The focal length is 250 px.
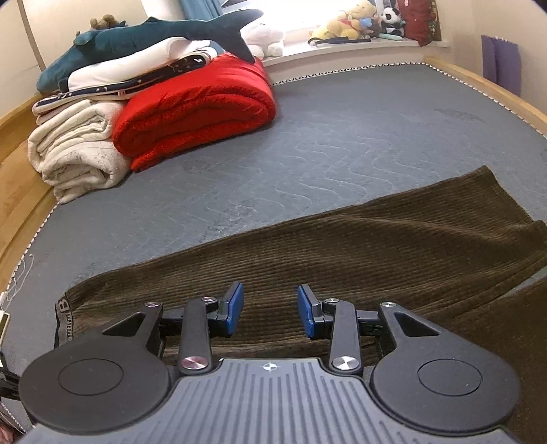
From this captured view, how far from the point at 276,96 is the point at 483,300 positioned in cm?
105.1

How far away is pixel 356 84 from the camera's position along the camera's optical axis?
894 millimetres

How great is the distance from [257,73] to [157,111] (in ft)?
1.202

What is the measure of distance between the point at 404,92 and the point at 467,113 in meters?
0.264

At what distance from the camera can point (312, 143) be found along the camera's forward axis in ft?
2.054

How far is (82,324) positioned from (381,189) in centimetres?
65.0

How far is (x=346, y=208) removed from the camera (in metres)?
0.418

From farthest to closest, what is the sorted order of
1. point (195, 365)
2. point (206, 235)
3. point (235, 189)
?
1. point (235, 189)
2. point (206, 235)
3. point (195, 365)

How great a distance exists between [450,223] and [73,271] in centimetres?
88.4

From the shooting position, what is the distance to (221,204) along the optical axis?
553 mm

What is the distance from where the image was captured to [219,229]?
49.5 centimetres

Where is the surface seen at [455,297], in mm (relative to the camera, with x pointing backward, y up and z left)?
(-243, -79, -217)

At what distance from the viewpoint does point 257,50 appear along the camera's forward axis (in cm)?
105.4

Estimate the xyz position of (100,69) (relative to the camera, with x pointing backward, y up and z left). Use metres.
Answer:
(-0.694, 0.645, 0.689)

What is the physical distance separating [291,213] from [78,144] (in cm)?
93.2

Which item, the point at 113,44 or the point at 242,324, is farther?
the point at 113,44

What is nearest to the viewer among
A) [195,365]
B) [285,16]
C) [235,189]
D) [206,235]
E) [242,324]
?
[195,365]

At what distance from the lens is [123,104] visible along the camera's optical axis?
79.0 centimetres

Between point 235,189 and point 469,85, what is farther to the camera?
point 469,85

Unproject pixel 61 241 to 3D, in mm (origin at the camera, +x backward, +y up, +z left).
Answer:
(-723, -39, 801)

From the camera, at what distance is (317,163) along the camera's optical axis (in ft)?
1.837

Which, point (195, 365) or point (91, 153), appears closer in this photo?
point (195, 365)

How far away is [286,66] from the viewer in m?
1.083
